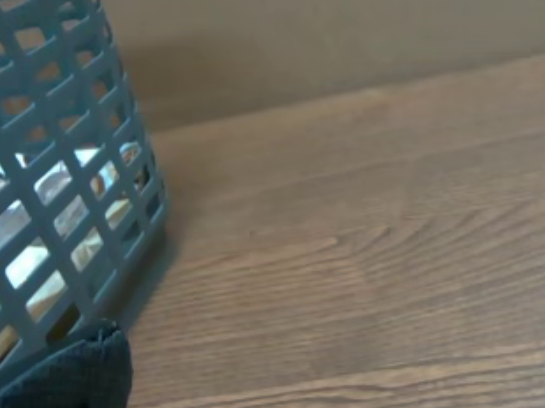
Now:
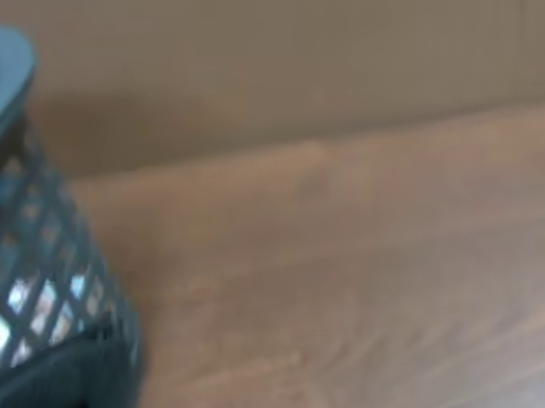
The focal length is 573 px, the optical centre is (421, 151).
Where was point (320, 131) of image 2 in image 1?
[382, 81]
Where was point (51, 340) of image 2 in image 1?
[60, 117]
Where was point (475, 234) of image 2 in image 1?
[543, 136]
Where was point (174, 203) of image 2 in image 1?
[231, 140]
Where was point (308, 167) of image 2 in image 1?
[366, 105]
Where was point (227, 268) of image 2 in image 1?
[273, 180]
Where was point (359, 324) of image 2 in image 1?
[406, 211]
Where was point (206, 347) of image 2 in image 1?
[239, 239]
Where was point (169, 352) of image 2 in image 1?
[200, 245]
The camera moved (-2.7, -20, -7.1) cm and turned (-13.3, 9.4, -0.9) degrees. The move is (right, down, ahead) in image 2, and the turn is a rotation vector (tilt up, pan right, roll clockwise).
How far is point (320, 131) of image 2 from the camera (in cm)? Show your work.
Match in image 1: (382, 81)
Lens distortion: small
Corrected for the turn = (382, 81) rotated by (13.3, -9.4, 0.9) degrees = (282, -66)
Disparity in y = -66 - 131 = -197 px
Pixels from centre = -66 - 151 = -217 px
Depth = (focal length · move down - pixels from centre · move ahead) / disparity = (573 · (-20) - (-217) · (-7.1)) / (-197) = (-11460 - 1540.7) / (-197) = -13000.7 / (-197) = 66.0 cm
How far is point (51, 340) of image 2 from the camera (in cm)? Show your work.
Match in image 1: (60, 117)
Lens distortion: small
Corrected for the turn = (60, 117) rotated by (13.3, -9.4, 0.9) degrees = (-109, -43)
Disparity in y = -43 - 340 = -383 px
Pixels from centre = -43 - 151 = -194 px
Depth = (focal length · move down - pixels from centre · move ahead) / disparity = (573 · (-20) - (-194) · (-7.1)) / (-383) = (-11460 - 1377.4) / (-383) = -12837.4 / (-383) = 33.5 cm
